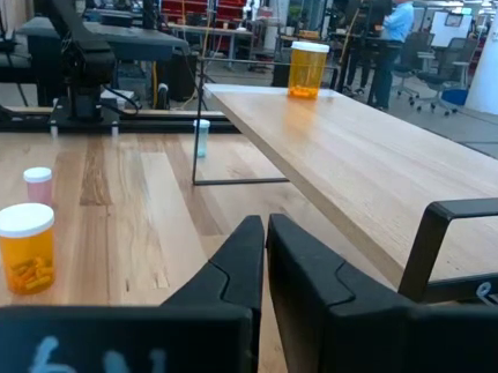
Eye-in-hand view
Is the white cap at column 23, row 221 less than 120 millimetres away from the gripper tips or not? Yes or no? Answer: No
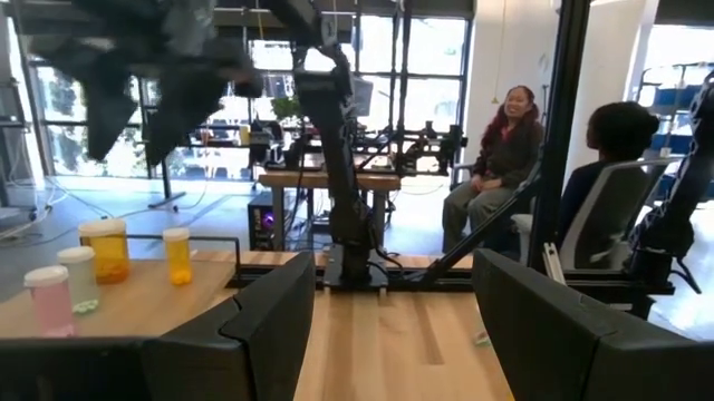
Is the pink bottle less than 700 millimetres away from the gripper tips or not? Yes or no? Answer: Yes
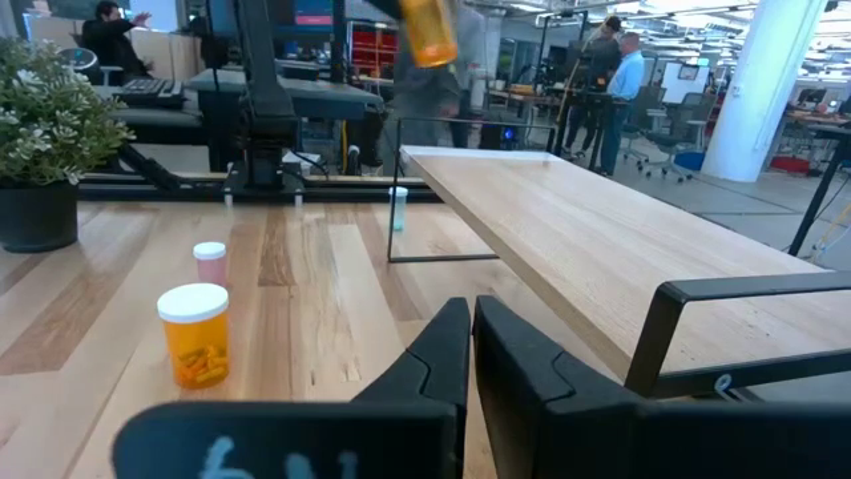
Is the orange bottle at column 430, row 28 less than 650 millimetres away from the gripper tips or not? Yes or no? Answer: Yes
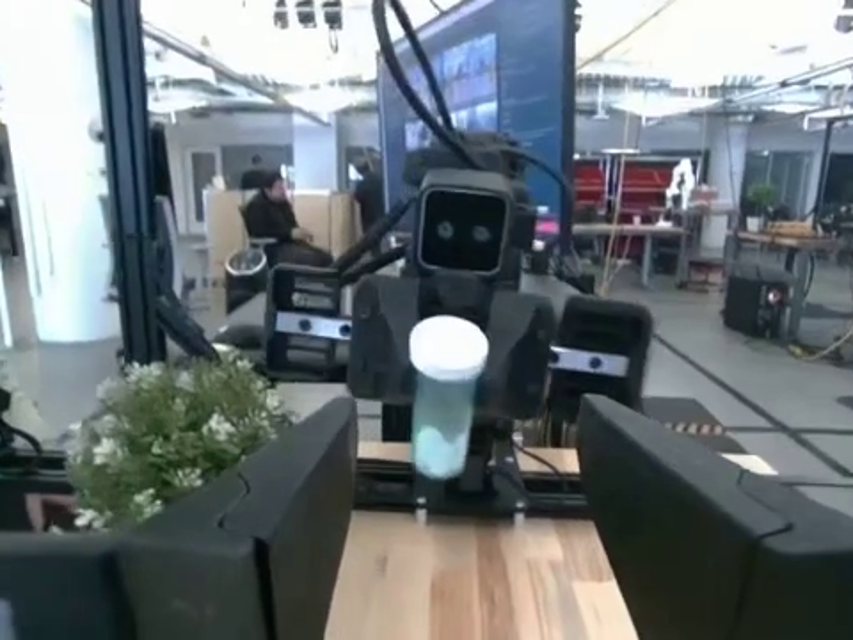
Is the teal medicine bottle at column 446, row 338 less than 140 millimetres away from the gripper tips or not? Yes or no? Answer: Yes
